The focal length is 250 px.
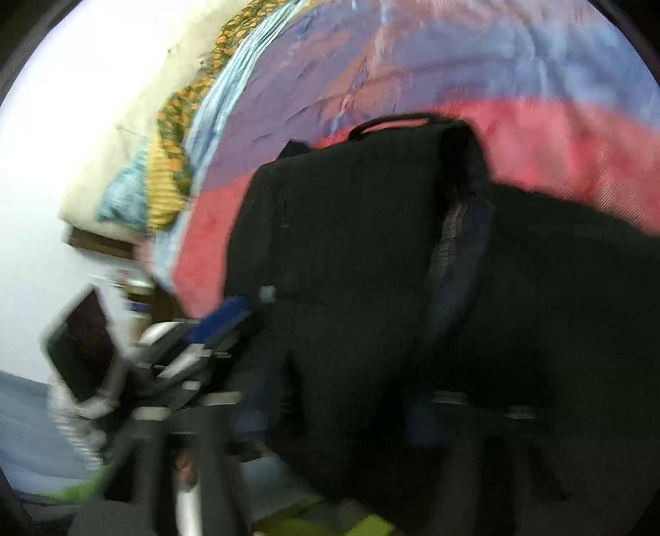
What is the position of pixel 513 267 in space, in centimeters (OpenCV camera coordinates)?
(6.9, -0.5, 7.9)

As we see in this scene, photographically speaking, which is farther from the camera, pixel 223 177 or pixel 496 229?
pixel 223 177

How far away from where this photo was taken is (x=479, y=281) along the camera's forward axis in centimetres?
8.5

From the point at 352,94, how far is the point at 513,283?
0.720 ft

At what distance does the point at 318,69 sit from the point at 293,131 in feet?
0.395

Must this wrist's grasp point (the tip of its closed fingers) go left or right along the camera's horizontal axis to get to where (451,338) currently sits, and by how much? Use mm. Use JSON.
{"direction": "right", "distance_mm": 45}

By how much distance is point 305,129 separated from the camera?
9.09 inches

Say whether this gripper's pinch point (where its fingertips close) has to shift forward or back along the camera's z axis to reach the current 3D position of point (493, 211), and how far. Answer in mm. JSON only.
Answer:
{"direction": "back", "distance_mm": 41}

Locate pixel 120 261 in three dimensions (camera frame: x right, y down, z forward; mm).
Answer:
(-1123, -106, 962)

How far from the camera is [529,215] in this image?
0.080m

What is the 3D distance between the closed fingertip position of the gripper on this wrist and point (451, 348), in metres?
0.061

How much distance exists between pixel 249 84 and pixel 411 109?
1.653 ft

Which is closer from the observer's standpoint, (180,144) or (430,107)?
(430,107)

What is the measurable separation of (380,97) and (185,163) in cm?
60.9

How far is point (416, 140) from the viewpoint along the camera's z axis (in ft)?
0.302

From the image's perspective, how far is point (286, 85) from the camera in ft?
0.971

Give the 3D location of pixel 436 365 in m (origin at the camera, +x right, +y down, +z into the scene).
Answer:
(0.041, 0.033, 0.090)

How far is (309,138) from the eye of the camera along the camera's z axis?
221mm

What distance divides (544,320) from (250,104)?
524 mm

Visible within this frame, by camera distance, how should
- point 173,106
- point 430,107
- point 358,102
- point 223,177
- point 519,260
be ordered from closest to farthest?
point 519,260 < point 430,107 < point 358,102 < point 223,177 < point 173,106

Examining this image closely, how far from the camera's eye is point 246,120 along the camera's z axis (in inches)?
14.29

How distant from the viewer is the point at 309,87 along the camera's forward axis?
25.0cm

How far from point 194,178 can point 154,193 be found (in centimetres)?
12.8

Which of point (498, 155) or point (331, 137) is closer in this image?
point (498, 155)

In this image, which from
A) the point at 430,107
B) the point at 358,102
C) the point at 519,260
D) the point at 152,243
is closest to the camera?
the point at 519,260

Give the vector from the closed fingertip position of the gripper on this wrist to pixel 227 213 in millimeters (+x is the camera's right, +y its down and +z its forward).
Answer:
(-145, -128, 178)

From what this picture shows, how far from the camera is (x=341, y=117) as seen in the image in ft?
0.642
